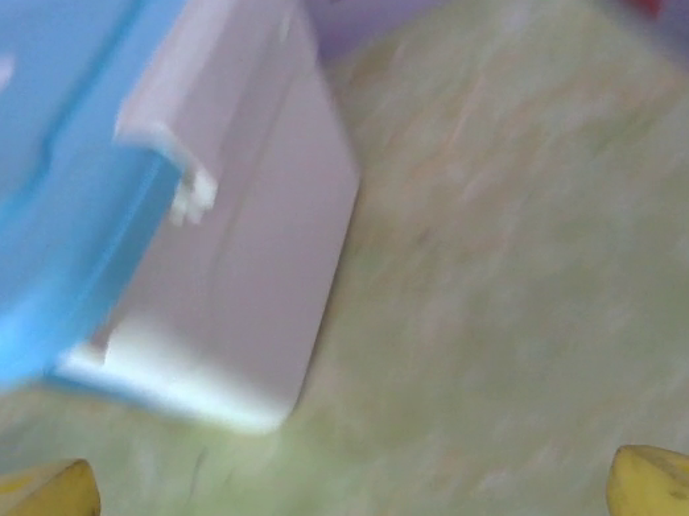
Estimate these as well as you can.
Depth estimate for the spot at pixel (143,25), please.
19.5 centimetres
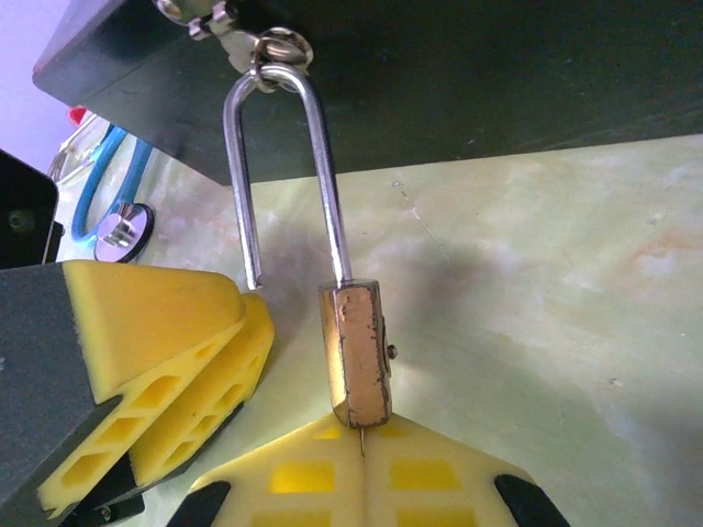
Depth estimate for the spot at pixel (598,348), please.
8.8 centimetres
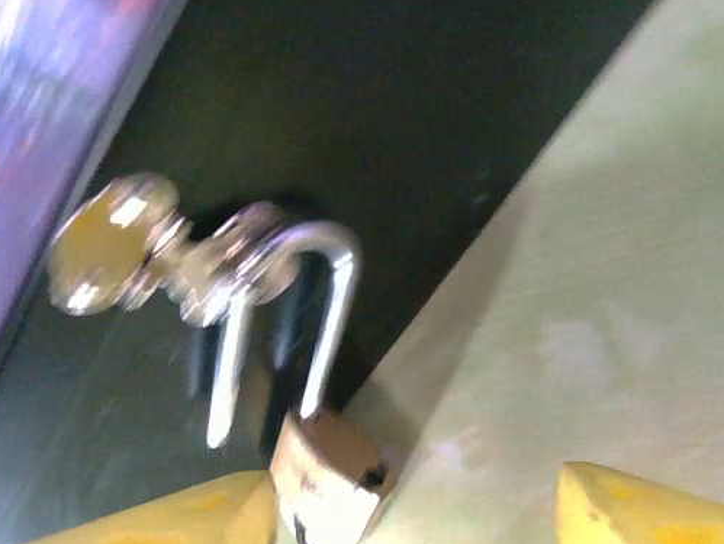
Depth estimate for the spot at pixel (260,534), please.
8.8 centimetres
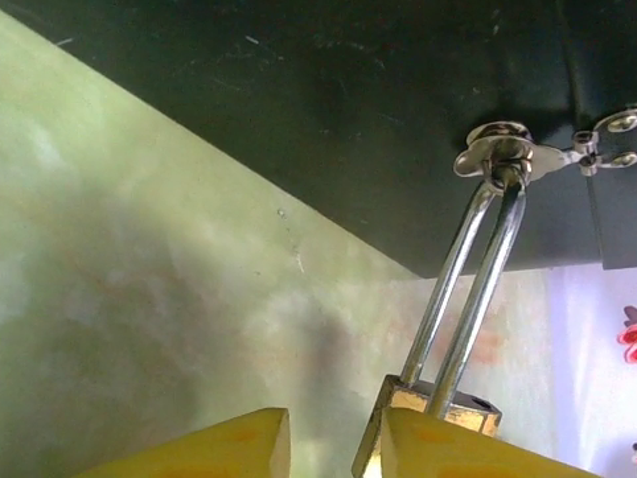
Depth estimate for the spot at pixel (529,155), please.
10.6 centimetres
